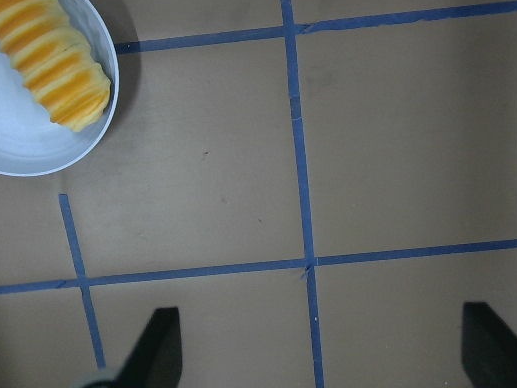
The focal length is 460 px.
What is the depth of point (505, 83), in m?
0.44
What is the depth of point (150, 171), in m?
0.47
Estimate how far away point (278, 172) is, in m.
0.47
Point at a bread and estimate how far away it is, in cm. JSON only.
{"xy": [29, 23], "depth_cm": 39.0}
